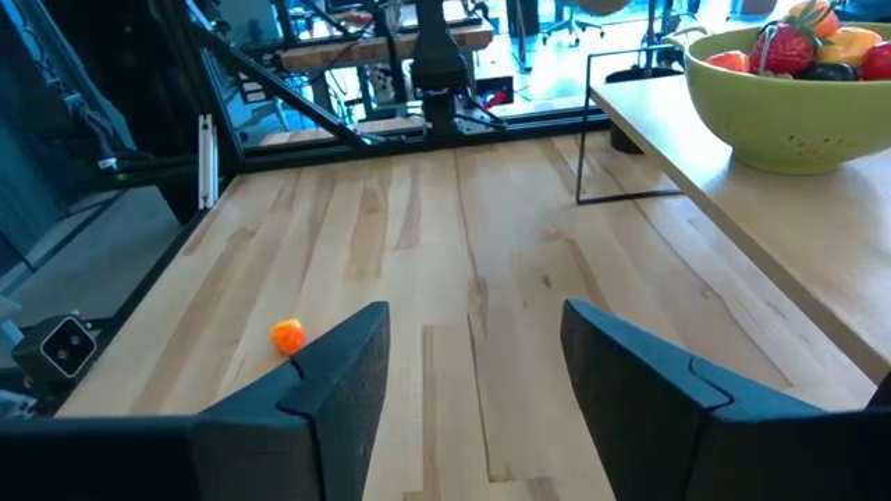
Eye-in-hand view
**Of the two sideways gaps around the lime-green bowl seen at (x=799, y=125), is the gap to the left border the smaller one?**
no

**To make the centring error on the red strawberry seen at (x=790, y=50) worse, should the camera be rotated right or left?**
left

